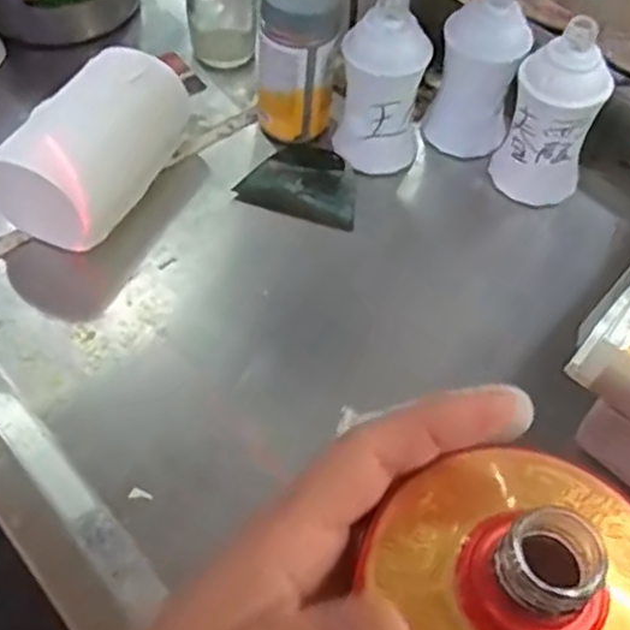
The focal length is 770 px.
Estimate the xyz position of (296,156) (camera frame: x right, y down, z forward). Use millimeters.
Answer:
(-13, -110, 533)

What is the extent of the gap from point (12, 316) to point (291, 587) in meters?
0.32

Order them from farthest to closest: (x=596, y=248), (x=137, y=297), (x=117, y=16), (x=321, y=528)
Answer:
1. (x=117, y=16)
2. (x=596, y=248)
3. (x=137, y=297)
4. (x=321, y=528)

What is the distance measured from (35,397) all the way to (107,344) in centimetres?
5.0

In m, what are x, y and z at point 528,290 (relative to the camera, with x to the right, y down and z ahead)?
(0.151, -0.017, 0.544)

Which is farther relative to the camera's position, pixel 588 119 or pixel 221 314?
pixel 221 314

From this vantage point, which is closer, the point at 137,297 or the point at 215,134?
the point at 137,297

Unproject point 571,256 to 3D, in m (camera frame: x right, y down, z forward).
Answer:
(0.177, -0.040, 0.532)

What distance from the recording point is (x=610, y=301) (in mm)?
397

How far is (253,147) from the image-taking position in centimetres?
56.6

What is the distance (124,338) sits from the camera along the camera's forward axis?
452 mm

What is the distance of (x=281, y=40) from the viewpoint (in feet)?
1.62

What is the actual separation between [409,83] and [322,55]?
0.193 feet

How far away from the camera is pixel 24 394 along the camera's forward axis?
16.72 inches

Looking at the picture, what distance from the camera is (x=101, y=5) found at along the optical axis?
0.61 m

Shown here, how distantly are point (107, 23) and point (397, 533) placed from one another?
542 mm

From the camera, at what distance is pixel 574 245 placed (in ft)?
1.74

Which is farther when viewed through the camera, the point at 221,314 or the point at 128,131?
the point at 221,314

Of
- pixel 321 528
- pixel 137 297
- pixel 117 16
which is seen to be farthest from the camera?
pixel 117 16

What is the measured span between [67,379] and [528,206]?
1.053 ft

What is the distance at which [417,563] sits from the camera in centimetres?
20.5

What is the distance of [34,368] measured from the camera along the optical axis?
437mm

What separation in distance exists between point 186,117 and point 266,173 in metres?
0.07
